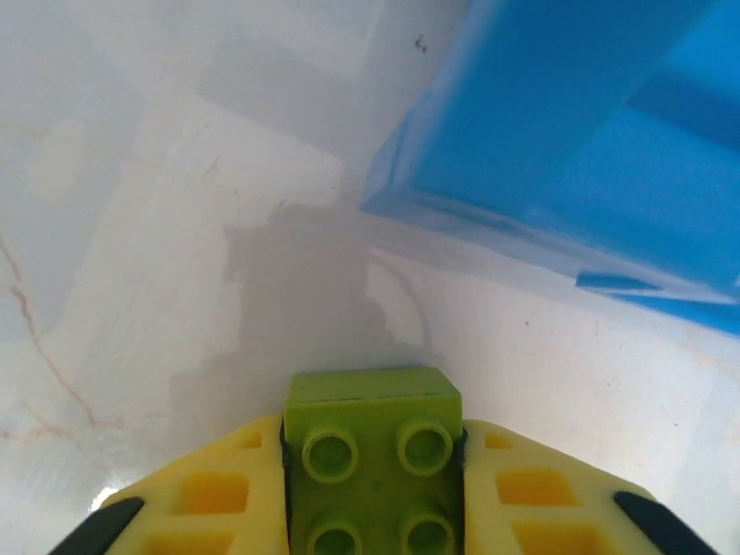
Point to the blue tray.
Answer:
(555, 152)

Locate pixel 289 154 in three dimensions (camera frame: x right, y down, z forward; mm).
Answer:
(-17, -25, 94)

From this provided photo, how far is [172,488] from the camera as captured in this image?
0.065 meters

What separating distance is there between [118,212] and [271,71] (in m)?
0.042

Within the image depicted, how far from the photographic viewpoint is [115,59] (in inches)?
3.46

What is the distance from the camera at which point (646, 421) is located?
0.361ft

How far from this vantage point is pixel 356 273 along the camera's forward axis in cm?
9.7

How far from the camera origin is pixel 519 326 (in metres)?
0.104

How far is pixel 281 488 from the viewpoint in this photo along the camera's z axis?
0.066m

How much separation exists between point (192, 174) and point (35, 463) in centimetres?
6.5

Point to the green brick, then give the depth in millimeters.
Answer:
(372, 464), 79 millimeters

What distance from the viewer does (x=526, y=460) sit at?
0.072 m

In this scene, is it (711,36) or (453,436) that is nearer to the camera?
(453,436)

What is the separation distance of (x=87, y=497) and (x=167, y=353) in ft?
0.109

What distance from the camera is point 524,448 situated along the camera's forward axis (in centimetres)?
7.7

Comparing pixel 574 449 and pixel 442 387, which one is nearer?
pixel 442 387

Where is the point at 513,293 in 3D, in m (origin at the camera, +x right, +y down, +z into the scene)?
(0.033, 0.004, 0.103)

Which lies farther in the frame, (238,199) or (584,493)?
(238,199)

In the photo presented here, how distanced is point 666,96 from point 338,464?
0.108 meters
